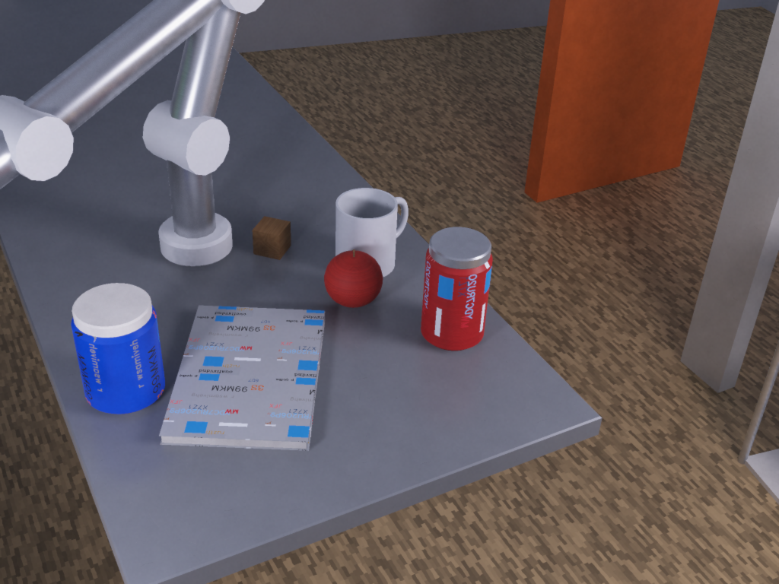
[request] What is the distance between the book at pixel [246, 379] and the mug at pixel [370, 230], measured point to point?
Options: 27.2 centimeters | 17.1 centimeters | 10.7 centimeters | 43.3 centimeters
[reply] 27.2 centimeters
[request] Estimate the distance between the camera and the book at pixel [246, 379].
Options: 245.1 centimeters | 112.0 centimeters
[reply] 112.0 centimeters
[request] How far is the cube at pixel [271, 237] away from the jar at pixel [456, 288]?
Options: 21.4 centimeters | 31.4 centimeters
[reply] 31.4 centimeters
[request] What is the distance between the spot at [131, 379] and the spot at [170, 91], measured point to point?
Options: 86.4 centimeters | 25.2 centimeters | 46.6 centimeters | 160.1 centimeters
[reply] 86.4 centimeters
[request] Camera-wise, the cube at pixel [271, 237] or the jar at pixel [456, 288], which is closer?
Options: the jar | the cube
[reply] the jar
[request] Tell me: the spot at [289, 399] or the mug at pixel [370, 230], which is nearer the camera?
Options: the spot at [289, 399] | the mug at pixel [370, 230]
[reply] the spot at [289, 399]
[request] What is the depth value of the spot at [131, 379]?
Options: 73.1 centimeters | 50.6 centimeters | 105.5 centimeters | 152.3 centimeters
[reply] 105.5 centimeters
